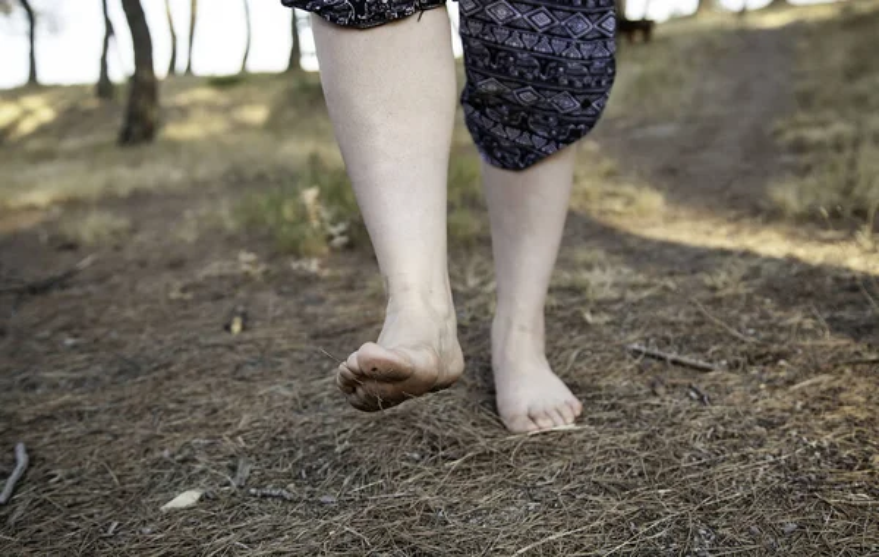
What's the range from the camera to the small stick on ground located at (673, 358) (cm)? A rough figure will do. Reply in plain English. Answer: From the viewpoint of this photo, the small stick on ground located at (673, 358) is 102 centimetres away.
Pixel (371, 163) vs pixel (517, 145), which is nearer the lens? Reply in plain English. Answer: Looking at pixel (371, 163) and pixel (517, 145), the camera sits closer to pixel (371, 163).
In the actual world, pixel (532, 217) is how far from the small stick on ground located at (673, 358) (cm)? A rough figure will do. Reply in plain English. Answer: The distance from pixel (532, 217) to the small stick on ground located at (673, 358) is 24 centimetres.
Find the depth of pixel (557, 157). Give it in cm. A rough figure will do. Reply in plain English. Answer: Pixel (557, 157) sits 94 centimetres from the camera.
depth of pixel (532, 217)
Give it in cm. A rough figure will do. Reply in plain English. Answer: The camera's distance to pixel (532, 217) comes out to 94 centimetres.
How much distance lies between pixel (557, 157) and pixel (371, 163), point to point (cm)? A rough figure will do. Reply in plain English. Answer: Measured point to point, pixel (557, 157) and pixel (371, 163) are 25 centimetres apart.
